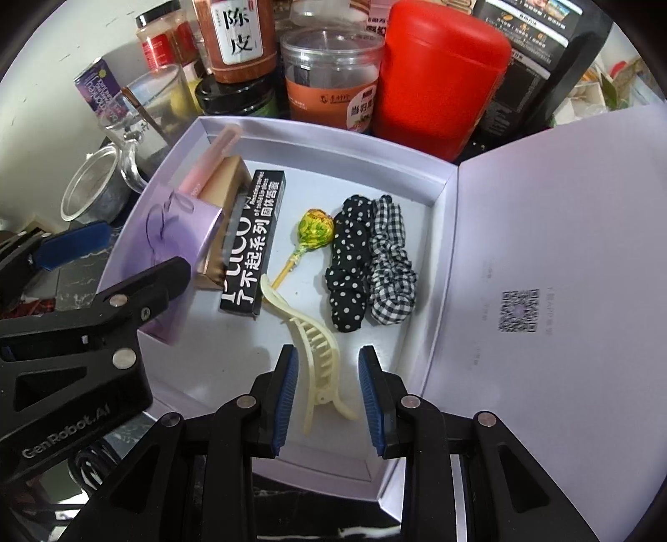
1. Locate the black lip-gloss box with one point.
254,241
2. Find the distance between the lollipop and the camera.
17.5 cm.
